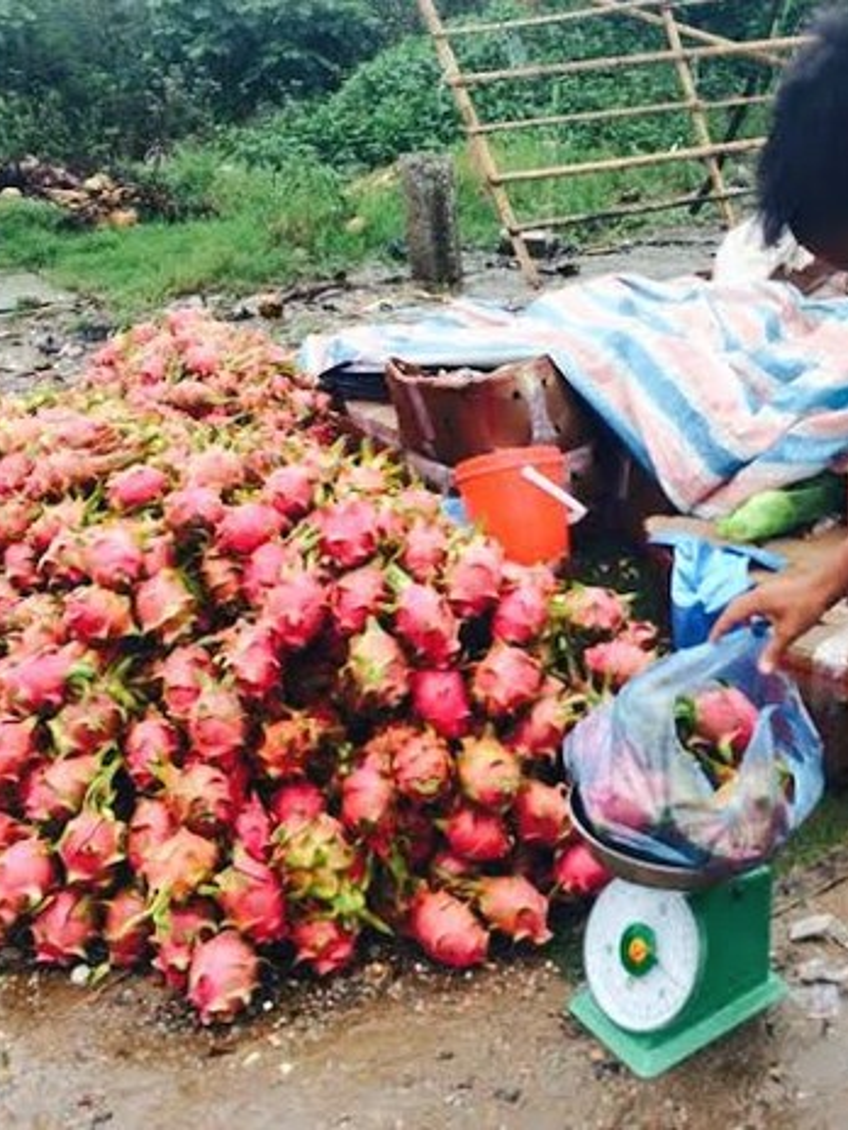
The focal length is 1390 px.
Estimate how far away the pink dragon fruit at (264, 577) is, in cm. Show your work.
Edges: (289, 550), (245, 598)
True size ≈ 11.3 cm
Apparent size = √((289 − 245)² + (598 − 550)²) = 65 px
Distance = focal length × true size ÷ apparent size = 1390 × 11.3 ÷ 65 = 241.6 cm
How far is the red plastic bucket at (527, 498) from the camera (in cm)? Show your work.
Edges: (463, 508), (585, 508)
True size ≈ 27.5 cm
Apparent size = 585 − 463 = 122 px
Distance = focal length × true size ÷ apparent size = 1390 × 27.5 ÷ 122 = 313.3 cm
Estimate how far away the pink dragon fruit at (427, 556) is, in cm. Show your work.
Edges: (424, 524), (424, 582)
True size ≈ 10.2 cm
Apparent size = 582 − 524 = 58 px
Distance = focal length × true size ÷ apparent size = 1390 × 10.2 ÷ 58 = 244.4 cm
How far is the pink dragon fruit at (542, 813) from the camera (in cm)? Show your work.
Edges: (540, 780), (540, 847)
True size ≈ 11.3 cm
Apparent size = 847 − 780 = 67 px
Distance = focal length × true size ÷ apparent size = 1390 × 11.3 ÷ 67 = 234.4 cm
